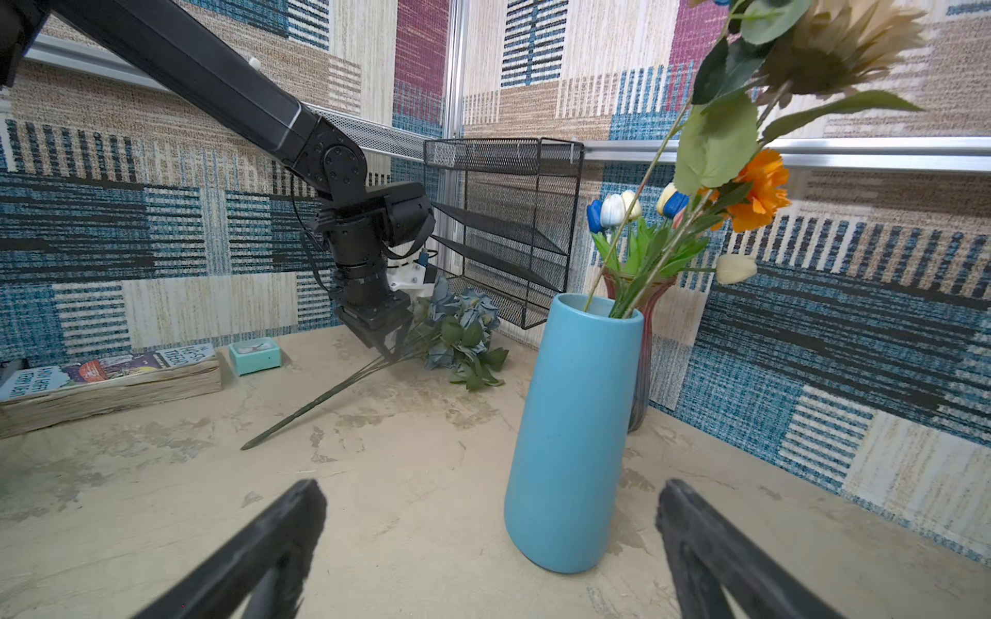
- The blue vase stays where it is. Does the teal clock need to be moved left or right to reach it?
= right
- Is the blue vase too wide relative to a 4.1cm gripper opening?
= Yes.
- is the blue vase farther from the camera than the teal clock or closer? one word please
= closer
